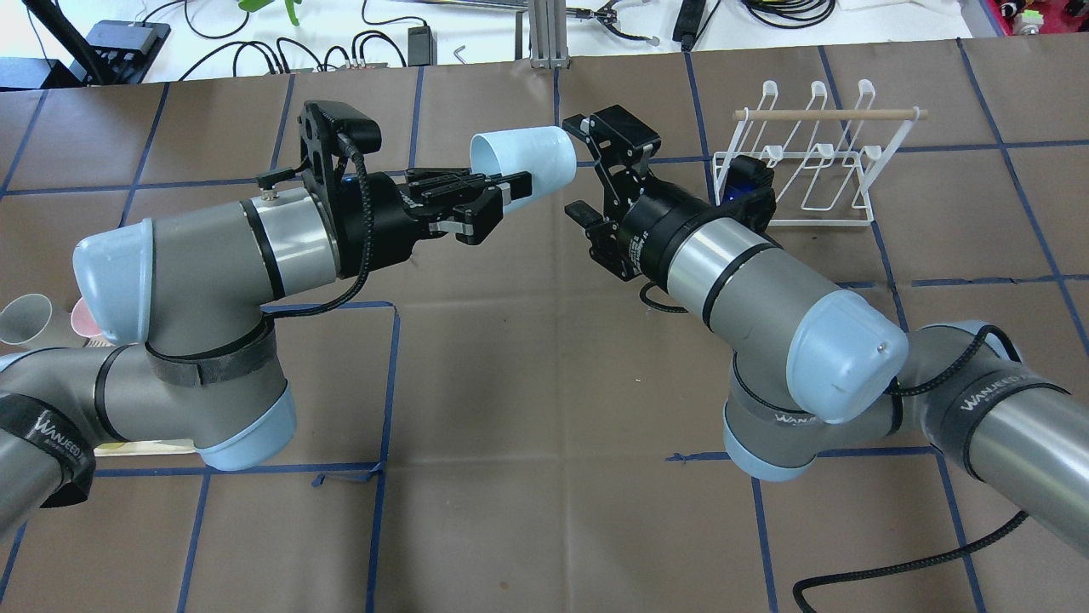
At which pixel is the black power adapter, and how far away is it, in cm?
(422, 44), 121.0 cm
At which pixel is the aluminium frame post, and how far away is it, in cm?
(549, 49), 103.2 cm
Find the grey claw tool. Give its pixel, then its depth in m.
(607, 14), 1.220 m
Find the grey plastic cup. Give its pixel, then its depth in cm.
(25, 317), 86.2 cm
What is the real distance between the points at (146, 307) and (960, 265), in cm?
99.2
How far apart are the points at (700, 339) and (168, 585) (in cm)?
76.4
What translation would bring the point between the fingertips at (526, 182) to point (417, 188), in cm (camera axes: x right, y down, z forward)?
-8.8, 1.5, -5.0
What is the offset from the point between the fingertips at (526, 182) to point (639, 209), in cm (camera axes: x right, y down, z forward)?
9.1, 3.7, -8.1
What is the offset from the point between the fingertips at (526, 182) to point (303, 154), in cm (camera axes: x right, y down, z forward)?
-16.0, 0.2, -10.6
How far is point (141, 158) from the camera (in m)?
1.04
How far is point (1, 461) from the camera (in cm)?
37.1
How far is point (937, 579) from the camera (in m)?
0.71
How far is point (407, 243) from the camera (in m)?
0.46
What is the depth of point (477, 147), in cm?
57.3
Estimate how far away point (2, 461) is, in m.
0.37
